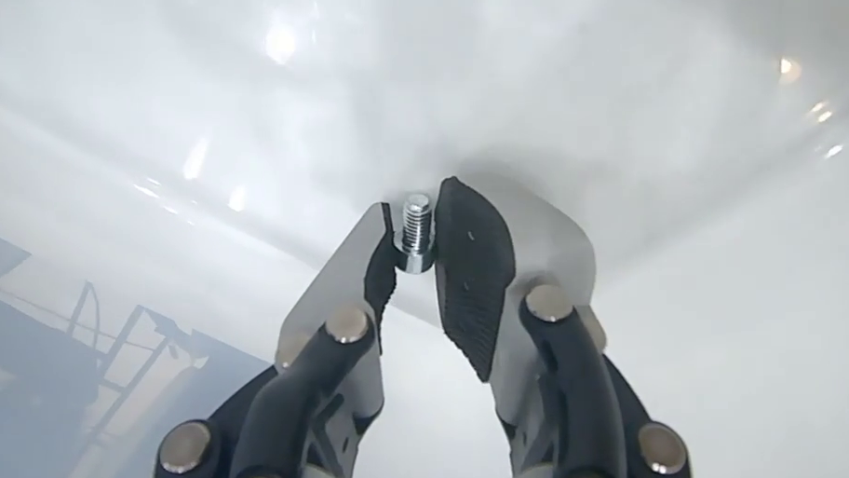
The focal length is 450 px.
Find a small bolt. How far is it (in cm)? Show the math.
Location: (415, 244)
Endpoints: (412, 274), (417, 193)
Apparent span = √((417 − 412)² + (274 − 193)²) = 81 px
Actual span ≈ 2.3 cm
Depth = focal length × actual span / apparent span = 450 × 2.3 / 81 = 12.8 cm
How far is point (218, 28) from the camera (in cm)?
11.3
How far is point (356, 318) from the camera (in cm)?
8.6
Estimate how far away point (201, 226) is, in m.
0.165
